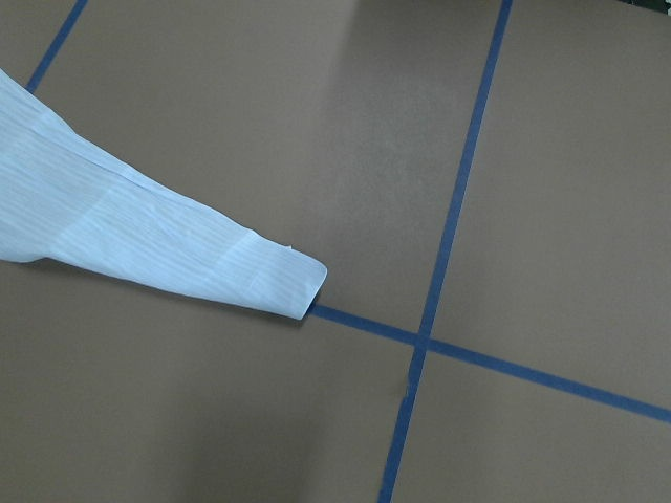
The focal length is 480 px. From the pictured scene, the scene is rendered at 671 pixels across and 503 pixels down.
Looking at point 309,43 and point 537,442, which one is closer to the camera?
point 537,442

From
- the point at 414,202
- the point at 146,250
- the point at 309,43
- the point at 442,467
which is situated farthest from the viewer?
the point at 309,43

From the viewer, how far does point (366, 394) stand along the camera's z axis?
376 mm

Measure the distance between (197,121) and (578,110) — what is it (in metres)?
0.36

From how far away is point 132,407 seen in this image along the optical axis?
0.37 metres

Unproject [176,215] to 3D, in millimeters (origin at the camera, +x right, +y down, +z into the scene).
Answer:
(-137, -30, 413)

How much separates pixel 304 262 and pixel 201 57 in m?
0.23

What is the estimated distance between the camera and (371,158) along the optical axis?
1.434 ft

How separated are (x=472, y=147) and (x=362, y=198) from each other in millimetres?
114

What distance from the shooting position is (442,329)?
394 millimetres

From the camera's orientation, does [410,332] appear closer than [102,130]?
Yes

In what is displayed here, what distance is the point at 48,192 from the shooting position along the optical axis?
41.2 cm

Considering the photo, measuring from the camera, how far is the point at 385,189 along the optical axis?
16.89 inches

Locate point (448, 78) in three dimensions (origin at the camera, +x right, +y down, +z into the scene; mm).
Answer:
(107, -165, 465)

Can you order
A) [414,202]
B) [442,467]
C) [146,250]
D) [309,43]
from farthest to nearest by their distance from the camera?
[309,43]
[414,202]
[146,250]
[442,467]

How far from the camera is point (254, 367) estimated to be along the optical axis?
0.38 metres

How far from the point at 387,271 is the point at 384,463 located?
0.15 m

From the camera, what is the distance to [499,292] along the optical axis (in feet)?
1.33

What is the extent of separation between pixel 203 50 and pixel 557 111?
1.115ft

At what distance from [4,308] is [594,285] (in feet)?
1.58

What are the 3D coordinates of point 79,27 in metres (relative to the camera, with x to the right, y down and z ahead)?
(-0.246, -0.213, 0.462)

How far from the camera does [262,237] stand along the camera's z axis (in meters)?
0.41
